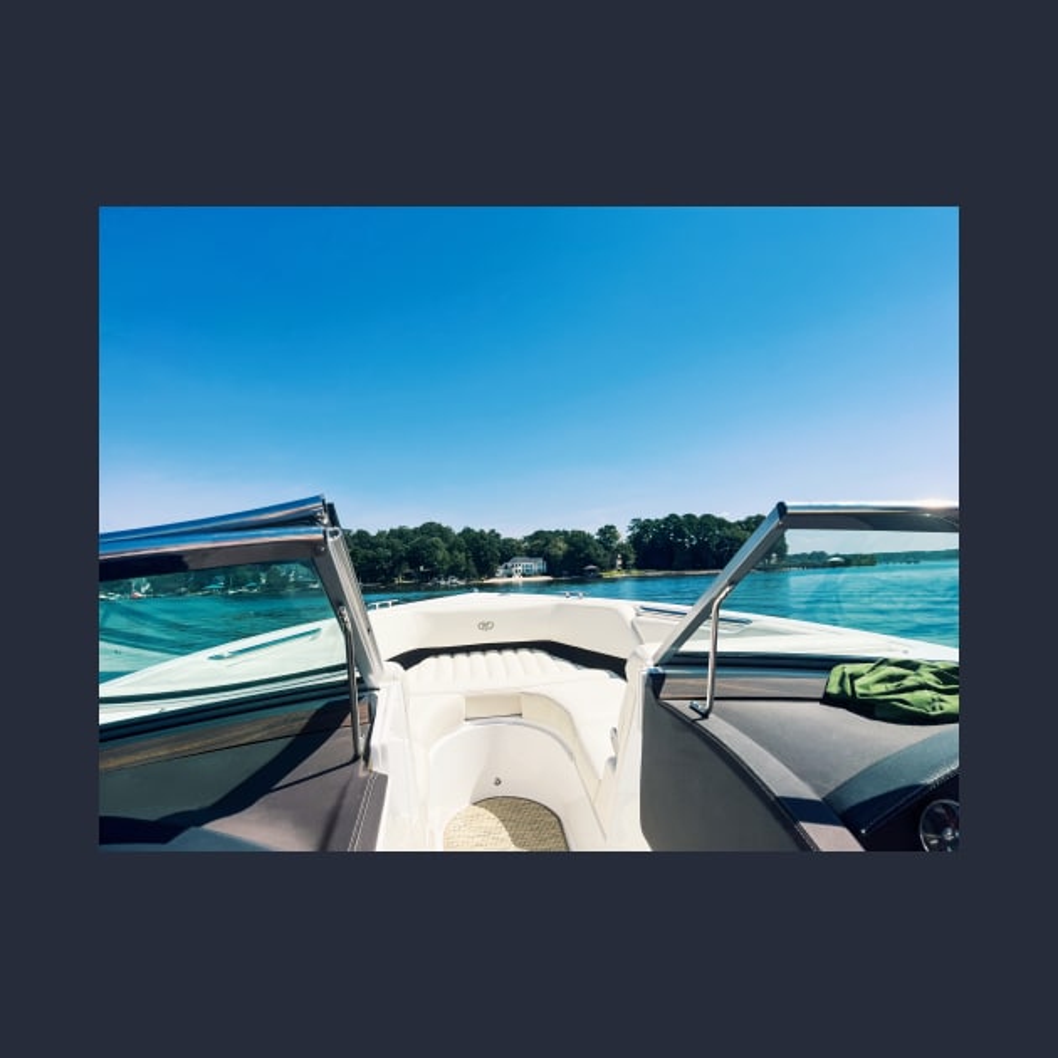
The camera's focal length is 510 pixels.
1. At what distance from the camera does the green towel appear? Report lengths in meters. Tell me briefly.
In this image, the depth of the green towel is roughly 1.19 meters.
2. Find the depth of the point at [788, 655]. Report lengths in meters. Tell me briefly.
Relative to the camera, the point at [788, 655] sits at a depth of 1.47 meters.
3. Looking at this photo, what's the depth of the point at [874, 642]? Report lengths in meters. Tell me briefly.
The distance from the camera to the point at [874, 642] is 1.45 meters.
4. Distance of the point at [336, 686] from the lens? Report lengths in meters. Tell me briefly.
From where the picture was taken, the point at [336, 686] is about 1.40 meters away.
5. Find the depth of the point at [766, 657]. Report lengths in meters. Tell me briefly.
The point at [766, 657] appears at a camera distance of 1.48 meters.
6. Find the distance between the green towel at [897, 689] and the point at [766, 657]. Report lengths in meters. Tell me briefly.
The distance separating the green towel at [897, 689] and the point at [766, 657] is roughly 0.34 meters.
